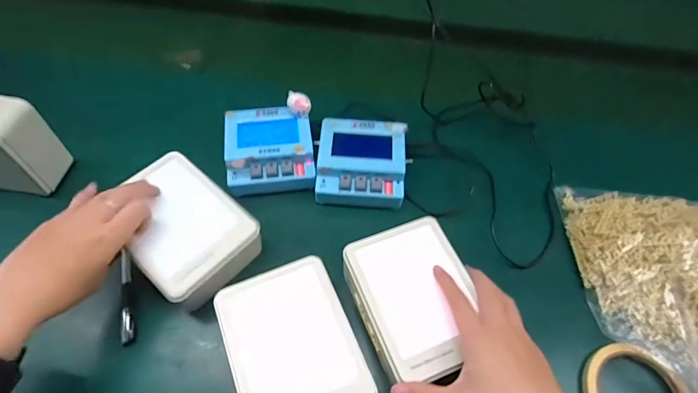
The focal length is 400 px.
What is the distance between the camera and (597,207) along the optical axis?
0.462m

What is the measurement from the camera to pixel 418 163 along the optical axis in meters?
0.489

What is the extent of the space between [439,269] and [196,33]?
23.24 inches

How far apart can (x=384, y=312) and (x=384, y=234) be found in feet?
0.269

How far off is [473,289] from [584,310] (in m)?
0.142

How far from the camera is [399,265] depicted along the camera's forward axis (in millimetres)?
385

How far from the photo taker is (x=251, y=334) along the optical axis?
0.348 meters

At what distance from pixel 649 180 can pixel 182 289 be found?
882 mm

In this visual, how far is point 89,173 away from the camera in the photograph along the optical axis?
59.8 cm

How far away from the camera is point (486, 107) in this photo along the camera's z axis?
1.791 ft

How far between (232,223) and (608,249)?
15.48 inches

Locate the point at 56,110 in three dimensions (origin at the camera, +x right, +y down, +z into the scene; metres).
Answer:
(-0.428, -0.125, 0.590)

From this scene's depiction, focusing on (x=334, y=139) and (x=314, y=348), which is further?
(x=334, y=139)

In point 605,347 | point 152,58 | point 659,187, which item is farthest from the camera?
point 659,187

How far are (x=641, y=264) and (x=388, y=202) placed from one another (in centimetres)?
26.5

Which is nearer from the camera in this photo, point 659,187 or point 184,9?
point 184,9

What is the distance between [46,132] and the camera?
1.462 ft

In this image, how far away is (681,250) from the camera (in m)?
0.396

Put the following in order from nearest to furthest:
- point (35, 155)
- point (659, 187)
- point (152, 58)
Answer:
point (35, 155)
point (152, 58)
point (659, 187)

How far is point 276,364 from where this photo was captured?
0.337 m

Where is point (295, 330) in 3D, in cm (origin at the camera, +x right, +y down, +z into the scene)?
(-4.7, 11.7, 35.4)

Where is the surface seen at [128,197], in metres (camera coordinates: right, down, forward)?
(-0.197, 0.001, 0.361)

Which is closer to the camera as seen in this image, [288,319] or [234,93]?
[288,319]
